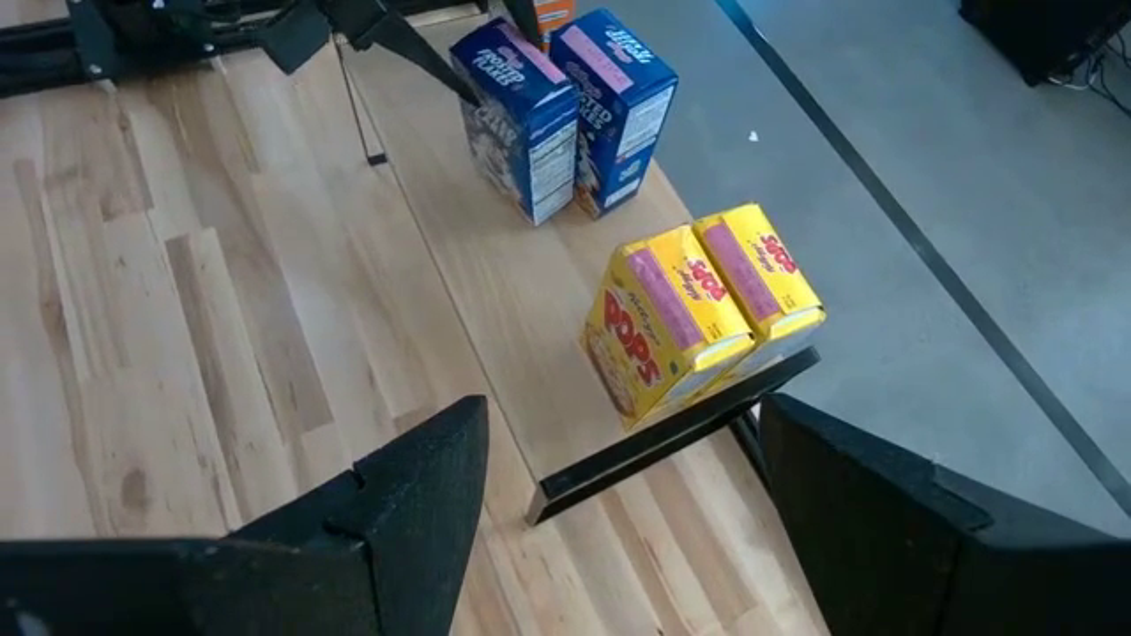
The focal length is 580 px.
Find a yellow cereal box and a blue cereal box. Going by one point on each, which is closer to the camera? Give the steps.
Yellow cereal box: at (665, 336), depth: about 28.0 cm
Blue cereal box: at (520, 126), depth: about 32.2 cm
Depths: 28.0 < 32.2
Closer: yellow cereal box
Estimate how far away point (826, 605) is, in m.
0.084
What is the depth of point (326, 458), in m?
0.478
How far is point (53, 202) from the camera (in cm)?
53.7
